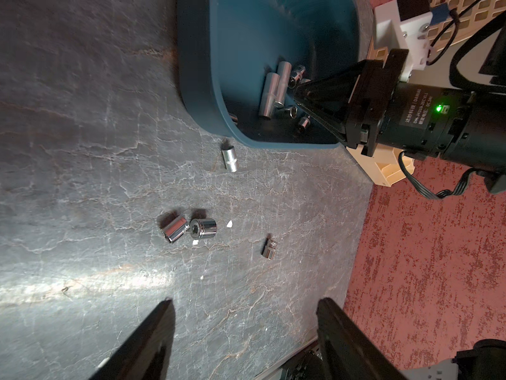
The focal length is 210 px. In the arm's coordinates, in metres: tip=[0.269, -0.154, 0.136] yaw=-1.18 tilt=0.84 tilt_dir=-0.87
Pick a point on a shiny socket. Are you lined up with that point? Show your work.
Shiny socket: pixel (229, 160)
Spot straight below the gripper: (136, 227)
Offset right in the image ≈ 0.095 m
Offset up in the image ≈ 0.045 m
Image right, in the arm's axes = (cos(yaw), sin(yaw)) = (cos(-1.18), sin(-1.18)) = (0.381, -0.925)
Image up, in the arm's axes = (-sin(yaw), cos(yaw)) = (0.925, 0.381)
Move = offset right * image right + offset up * image up = 0.095 * (0.381, -0.925) + 0.045 * (0.925, 0.381) = (0.078, -0.071) m
Target = tip + move = (0.269, -0.154) + (0.078, -0.071) = (0.347, -0.225) m
Length of the move = sqrt(0.078^2 + (-0.071)^2) = 0.105 m
Lined up (within 0.02 m)? 0.105 >= 0.02, so no
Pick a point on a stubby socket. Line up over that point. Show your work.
Stubby socket: pixel (174, 227)
Spot straight below the gripper: (136, 227)
Offset right in the image ≈ 0.026 m
Offset up in the image ≈ -0.004 m
Image right, in the arm's axes = (cos(yaw), sin(yaw)) = (cos(-1.18), sin(-1.18)) = (0.381, -0.925)
Image up, in the arm's axes = (-sin(yaw), cos(yaw)) = (0.925, 0.381)
Move = offset right * image right + offset up * image up = 0.026 * (0.381, -0.925) + (-0.004) * (0.925, 0.381) = (0.006, -0.026) m
Target = tip + move = (0.269, -0.154) + (0.006, -0.026) = (0.275, -0.180) m
Length of the move = sqrt(0.006^2 + (-0.026)^2) = 0.027 m
Lined up before the move (within 0.02 m)? 0.027 >= 0.02, so no
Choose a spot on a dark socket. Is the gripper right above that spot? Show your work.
Dark socket: pixel (269, 249)
Spot straight below the gripper: (136, 227)
Offset right in the image ≈ 0.169 m
Offset up in the image ≈ -0.080 m
Image right, in the arm's axes = (cos(yaw), sin(yaw)) = (cos(-1.18), sin(-1.18)) = (0.381, -0.925)
Image up, in the arm's axes = (-sin(yaw), cos(yaw)) = (0.925, 0.381)
Move = offset right * image right + offset up * image up = 0.169 * (0.381, -0.925) + (-0.080) * (0.925, 0.381) = (-0.010, -0.187) m
Target = tip + move = (0.269, -0.154) + (-0.010, -0.187) = (0.259, -0.341) m
Length of the move = sqrt((-0.010)^2 + (-0.187)^2) = 0.187 m
Lined up (within 0.02 m)? 0.187 >= 0.02, so no
